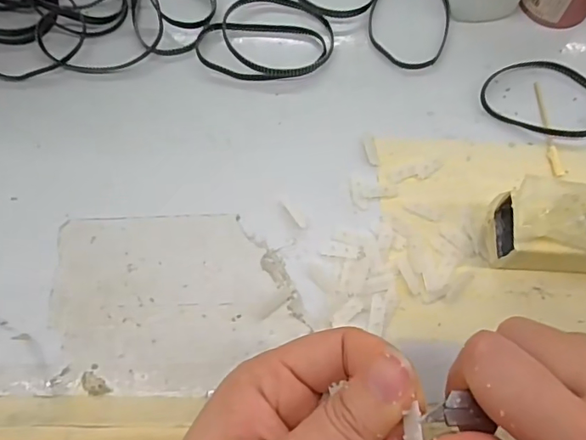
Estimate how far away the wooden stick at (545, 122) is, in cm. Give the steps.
Endpoints: (533, 85), (560, 177)
Real span ≈ 5.3 cm
Span in pixels = sqrt((560 - 533)^2 + (177 - 85)^2) = 96 px
Focal length ≈ 510 px
Depth = focal length * real span / span in pixels = 510 * 5.3 / 96 = 28.2 cm
